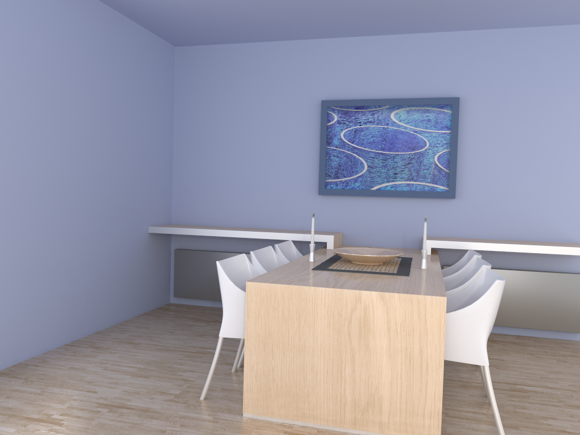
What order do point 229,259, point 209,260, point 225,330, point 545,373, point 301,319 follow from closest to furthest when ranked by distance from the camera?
point 301,319
point 225,330
point 229,259
point 545,373
point 209,260

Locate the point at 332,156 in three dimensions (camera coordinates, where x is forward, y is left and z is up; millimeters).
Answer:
(4776, -401, 579)

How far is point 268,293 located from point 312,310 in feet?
0.81

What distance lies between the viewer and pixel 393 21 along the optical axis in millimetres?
4306

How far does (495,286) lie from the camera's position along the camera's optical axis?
2.46m

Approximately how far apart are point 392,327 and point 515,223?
255cm

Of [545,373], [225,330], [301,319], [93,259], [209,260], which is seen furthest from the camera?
[209,260]

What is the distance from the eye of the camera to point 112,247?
434cm

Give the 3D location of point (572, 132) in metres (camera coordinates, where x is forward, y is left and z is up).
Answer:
(4.29, -2.41, 0.73)

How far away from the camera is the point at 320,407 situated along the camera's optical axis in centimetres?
254

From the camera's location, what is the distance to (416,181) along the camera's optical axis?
458cm

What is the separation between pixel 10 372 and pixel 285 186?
9.20 feet

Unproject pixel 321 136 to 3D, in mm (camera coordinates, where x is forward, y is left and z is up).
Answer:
(4795, -300, 776)

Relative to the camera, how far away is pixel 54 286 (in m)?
3.67

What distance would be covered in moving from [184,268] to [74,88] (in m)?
2.13

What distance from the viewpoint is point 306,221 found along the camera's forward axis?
4935mm

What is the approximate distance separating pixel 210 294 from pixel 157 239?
775 millimetres

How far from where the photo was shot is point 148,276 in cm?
492

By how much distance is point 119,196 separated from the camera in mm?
4406

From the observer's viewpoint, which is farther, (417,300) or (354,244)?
(354,244)

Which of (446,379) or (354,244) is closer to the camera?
(446,379)

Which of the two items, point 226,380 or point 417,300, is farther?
point 226,380

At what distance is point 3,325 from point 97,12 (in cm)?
248
